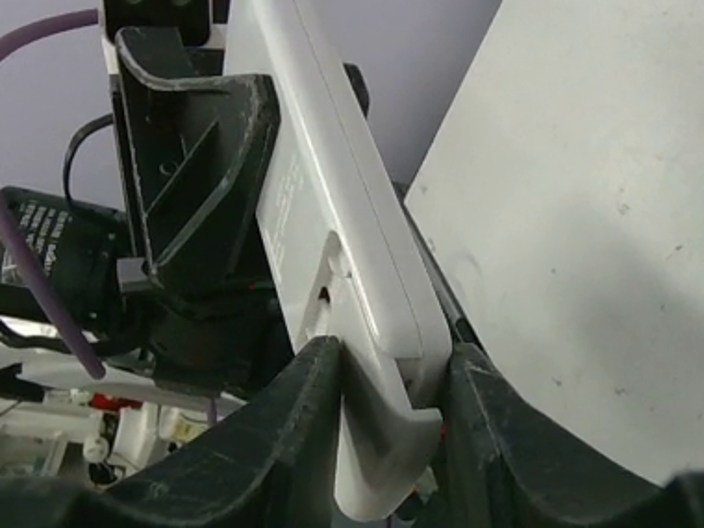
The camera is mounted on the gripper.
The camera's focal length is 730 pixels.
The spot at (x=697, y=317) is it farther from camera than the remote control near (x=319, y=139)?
Yep
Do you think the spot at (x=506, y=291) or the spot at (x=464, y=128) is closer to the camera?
The spot at (x=506, y=291)
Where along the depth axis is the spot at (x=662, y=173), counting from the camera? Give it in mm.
382 mm
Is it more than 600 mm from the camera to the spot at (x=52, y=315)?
Nope
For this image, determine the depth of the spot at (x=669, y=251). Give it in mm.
362 mm
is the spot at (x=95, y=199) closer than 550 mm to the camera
Nope
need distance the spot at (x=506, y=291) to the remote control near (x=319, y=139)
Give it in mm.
361 mm
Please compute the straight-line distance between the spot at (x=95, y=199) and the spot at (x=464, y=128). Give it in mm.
369 mm
